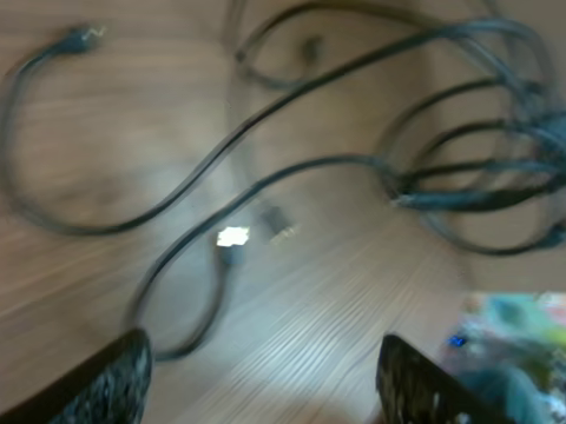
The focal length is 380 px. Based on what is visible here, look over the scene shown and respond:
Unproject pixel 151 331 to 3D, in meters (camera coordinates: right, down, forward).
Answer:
(-0.094, 0.085, 0.269)

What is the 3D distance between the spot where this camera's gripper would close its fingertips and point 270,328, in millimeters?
278

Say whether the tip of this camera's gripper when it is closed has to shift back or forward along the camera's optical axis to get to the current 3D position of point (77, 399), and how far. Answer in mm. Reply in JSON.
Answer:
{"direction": "back", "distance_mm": 36}

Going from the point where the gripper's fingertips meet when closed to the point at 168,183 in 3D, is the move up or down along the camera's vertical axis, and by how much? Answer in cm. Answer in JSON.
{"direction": "up", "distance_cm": 5.6}

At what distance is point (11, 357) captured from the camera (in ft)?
0.67

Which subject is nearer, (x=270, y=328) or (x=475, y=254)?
(x=270, y=328)

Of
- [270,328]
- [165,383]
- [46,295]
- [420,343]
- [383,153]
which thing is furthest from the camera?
[420,343]

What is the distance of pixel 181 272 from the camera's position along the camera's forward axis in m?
0.29

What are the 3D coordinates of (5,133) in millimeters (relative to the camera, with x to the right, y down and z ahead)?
(-158, -45, 210)

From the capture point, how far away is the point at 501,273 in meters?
0.87

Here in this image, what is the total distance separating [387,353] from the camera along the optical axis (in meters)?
0.09

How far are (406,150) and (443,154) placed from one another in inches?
7.55

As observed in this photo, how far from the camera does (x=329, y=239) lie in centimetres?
45.0

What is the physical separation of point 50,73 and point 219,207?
0.510 ft

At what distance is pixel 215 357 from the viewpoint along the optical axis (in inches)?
12.19

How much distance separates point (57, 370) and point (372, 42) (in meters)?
0.57

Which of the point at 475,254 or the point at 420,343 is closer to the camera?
the point at 420,343

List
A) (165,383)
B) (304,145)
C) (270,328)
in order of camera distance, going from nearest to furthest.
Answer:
(165,383) < (270,328) < (304,145)

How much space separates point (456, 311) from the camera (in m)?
0.77

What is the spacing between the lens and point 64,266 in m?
0.23

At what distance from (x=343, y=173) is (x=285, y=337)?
8.49 inches

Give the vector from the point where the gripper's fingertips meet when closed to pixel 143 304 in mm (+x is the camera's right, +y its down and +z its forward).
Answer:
(-94, 31, 170)

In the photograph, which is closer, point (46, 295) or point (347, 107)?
point (46, 295)

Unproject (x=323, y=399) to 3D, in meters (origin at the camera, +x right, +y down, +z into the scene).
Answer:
(0.044, 0.205, 0.416)

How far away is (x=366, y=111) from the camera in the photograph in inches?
21.52

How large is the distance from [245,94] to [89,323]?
0.781 feet

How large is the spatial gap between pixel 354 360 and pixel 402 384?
42.0 centimetres
